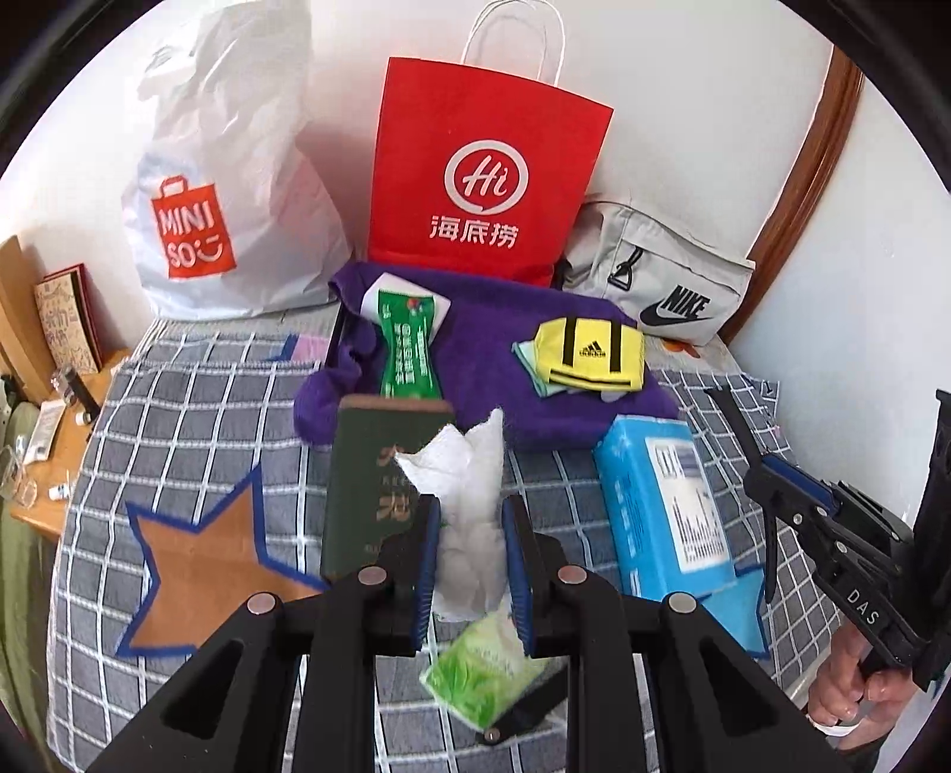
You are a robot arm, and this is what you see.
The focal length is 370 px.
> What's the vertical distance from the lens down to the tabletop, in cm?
Approx. 25.0 cm
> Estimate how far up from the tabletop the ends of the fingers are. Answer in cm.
Approx. 12.9 cm
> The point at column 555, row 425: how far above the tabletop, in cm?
Approx. 3.4 cm
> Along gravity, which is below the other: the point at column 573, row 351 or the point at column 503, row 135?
The point at column 573, row 351
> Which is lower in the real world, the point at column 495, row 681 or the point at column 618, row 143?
The point at column 495, row 681
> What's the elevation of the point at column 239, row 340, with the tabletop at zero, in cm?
Approx. 0.0 cm
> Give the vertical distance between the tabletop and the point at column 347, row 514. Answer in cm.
Approx. 5.9 cm
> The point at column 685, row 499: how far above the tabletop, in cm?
Approx. 5.7 cm
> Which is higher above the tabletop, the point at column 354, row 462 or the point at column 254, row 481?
The point at column 354, row 462
